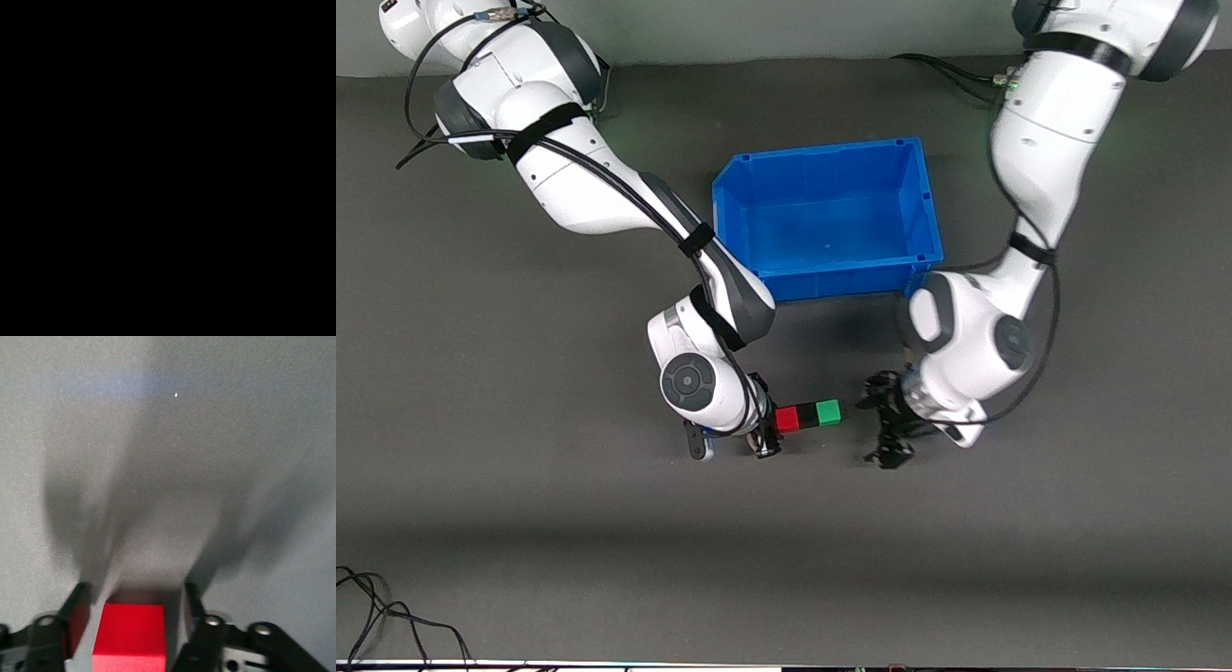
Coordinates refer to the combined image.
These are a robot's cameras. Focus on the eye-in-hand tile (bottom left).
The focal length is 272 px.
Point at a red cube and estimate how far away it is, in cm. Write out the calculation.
Position in the image: (132, 638)
Endpoints: (97, 637), (165, 637)
Span in the image = 165 - 97 = 68 px
True span ≈ 3.2 cm
Distance = focal length × true span / span in the image = 272 × 3.2 / 68 = 12.8 cm
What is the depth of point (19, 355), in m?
0.11
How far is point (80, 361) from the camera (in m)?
0.11
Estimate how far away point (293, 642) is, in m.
0.10
